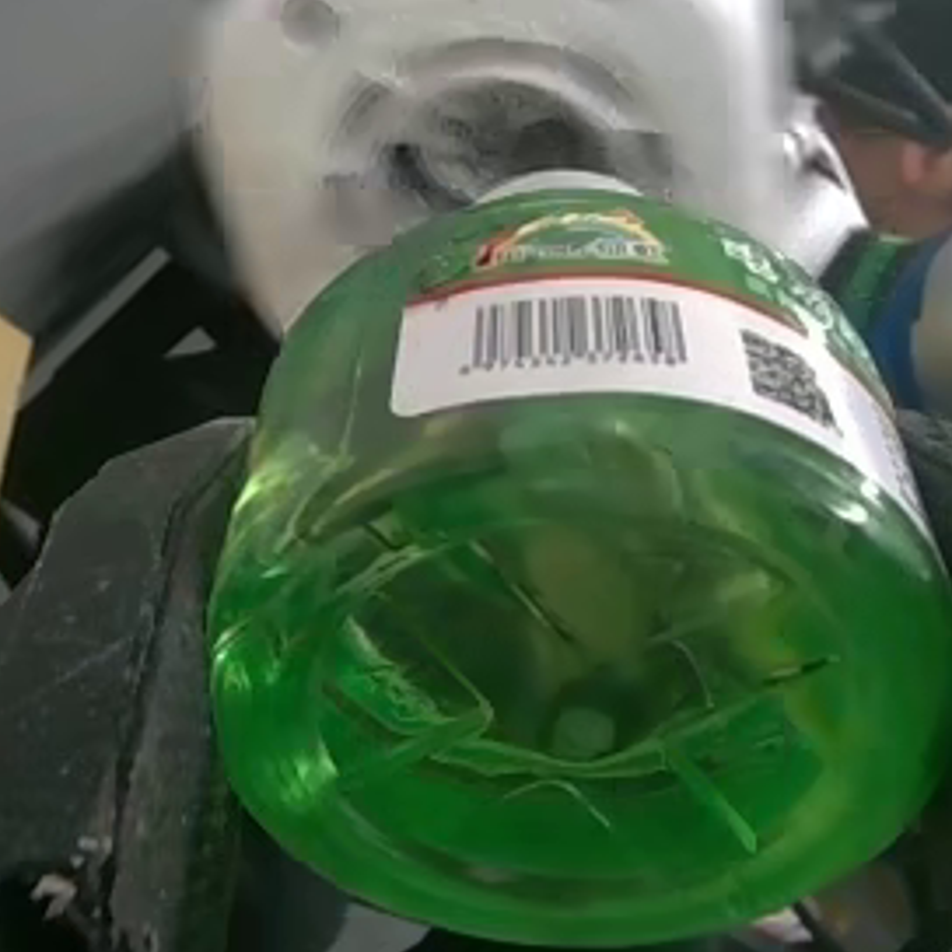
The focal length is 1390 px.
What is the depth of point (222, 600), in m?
0.08
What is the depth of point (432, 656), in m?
0.08
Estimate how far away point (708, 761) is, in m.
0.08
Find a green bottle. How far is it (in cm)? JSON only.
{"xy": [582, 628], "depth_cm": 7.6}
